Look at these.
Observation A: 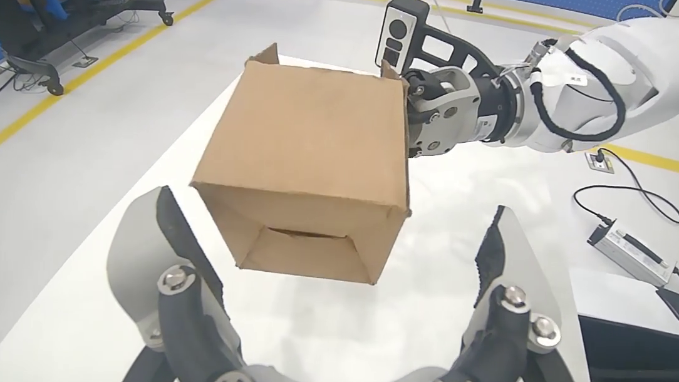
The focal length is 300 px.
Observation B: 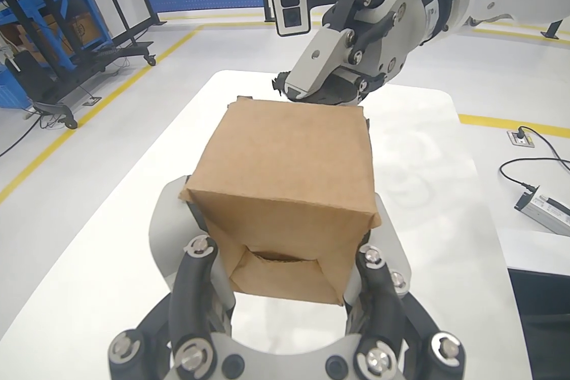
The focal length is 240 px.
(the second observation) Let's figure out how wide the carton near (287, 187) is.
7.9 centimeters
